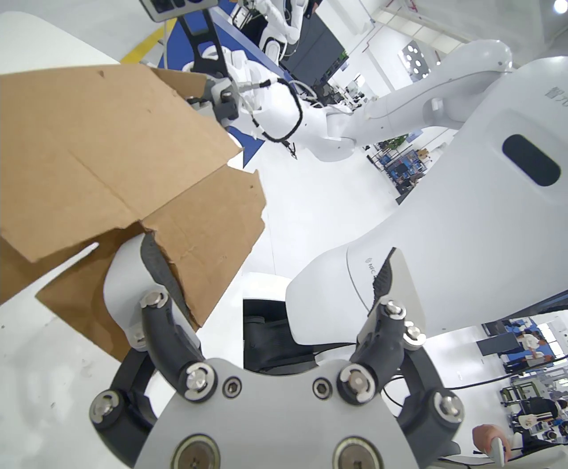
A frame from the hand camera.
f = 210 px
Prompt: Could you estimate how far the point at (159, 44) is from the camera (m)? Roughly is fine.
Response: The camera is separated from the point at (159, 44) by 2.1 metres.

Prompt: Could you estimate how far the point at (340, 192) is from the camera (m)? Roughly is fine.
Response: The camera is separated from the point at (340, 192) by 3.6 metres.

Prompt: Could you estimate how far the point at (404, 248) is from the camera (m)? Roughly is fine.
Response: The camera is separated from the point at (404, 248) by 0.3 metres.

Prompt: Could you estimate how far the point at (402, 150) is from the camera (m)? Roughly is fine.
Response: The camera is separated from the point at (402, 150) by 6.0 metres.

